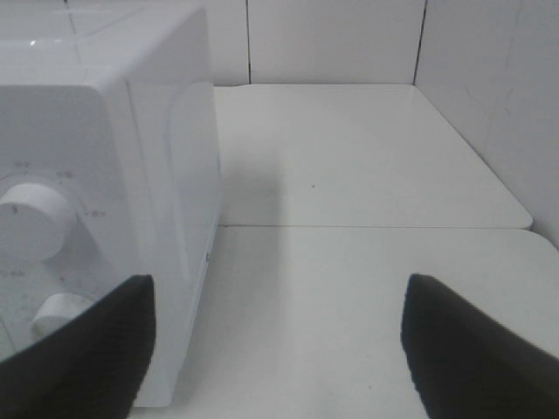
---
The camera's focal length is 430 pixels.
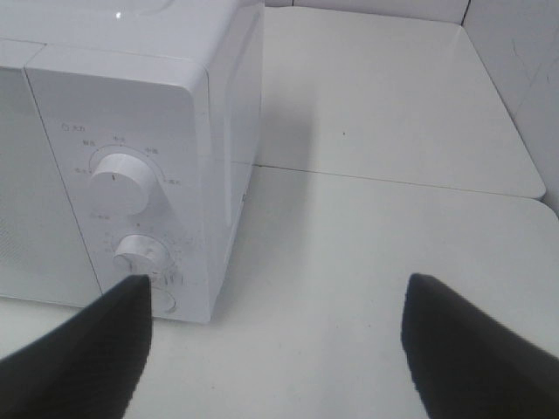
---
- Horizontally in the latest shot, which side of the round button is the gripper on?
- right
